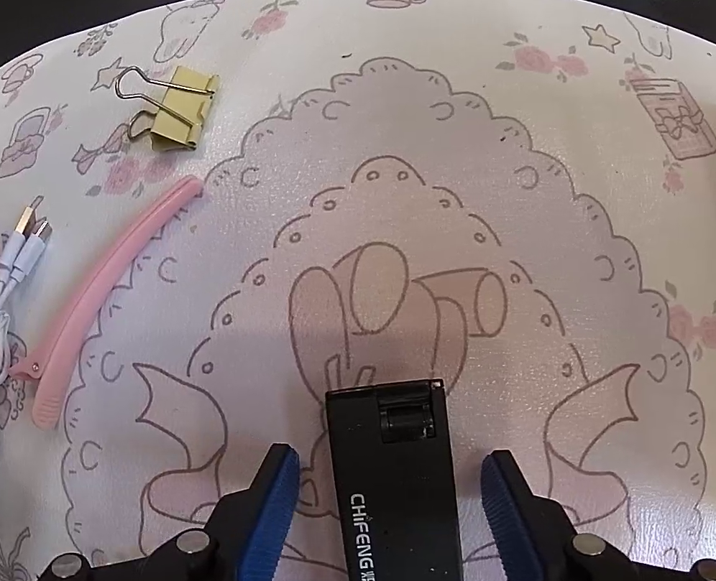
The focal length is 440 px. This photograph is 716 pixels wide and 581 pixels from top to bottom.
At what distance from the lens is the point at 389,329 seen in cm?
12.6

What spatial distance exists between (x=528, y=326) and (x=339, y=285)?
0.056m

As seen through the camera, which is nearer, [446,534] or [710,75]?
[446,534]

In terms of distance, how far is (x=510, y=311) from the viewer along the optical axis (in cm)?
12.3

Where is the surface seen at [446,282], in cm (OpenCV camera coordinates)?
(2.5, -0.3, 12.7)

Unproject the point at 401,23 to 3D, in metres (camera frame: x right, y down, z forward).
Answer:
(0.015, -0.107, 0.153)

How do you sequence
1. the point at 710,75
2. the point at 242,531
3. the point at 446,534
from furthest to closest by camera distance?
1. the point at 710,75
2. the point at 446,534
3. the point at 242,531

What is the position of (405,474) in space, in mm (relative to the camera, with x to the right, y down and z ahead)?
(12, 46, 105)

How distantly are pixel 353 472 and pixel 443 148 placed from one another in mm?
102

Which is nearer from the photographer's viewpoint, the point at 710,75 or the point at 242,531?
the point at 242,531

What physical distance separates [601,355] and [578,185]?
0.055m

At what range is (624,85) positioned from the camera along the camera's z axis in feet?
0.463

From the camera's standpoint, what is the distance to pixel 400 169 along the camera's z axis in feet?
0.452

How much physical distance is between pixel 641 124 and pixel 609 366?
0.095m

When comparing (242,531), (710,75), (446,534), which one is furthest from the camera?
(710,75)

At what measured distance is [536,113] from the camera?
0.453ft

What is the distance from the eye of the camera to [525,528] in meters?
0.077

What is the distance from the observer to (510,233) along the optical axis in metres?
0.128

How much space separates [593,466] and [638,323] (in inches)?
1.91

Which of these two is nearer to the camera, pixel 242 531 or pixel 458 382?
pixel 242 531

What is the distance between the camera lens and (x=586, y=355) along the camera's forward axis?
12.0cm

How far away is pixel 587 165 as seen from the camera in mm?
132

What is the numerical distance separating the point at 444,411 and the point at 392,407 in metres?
0.013
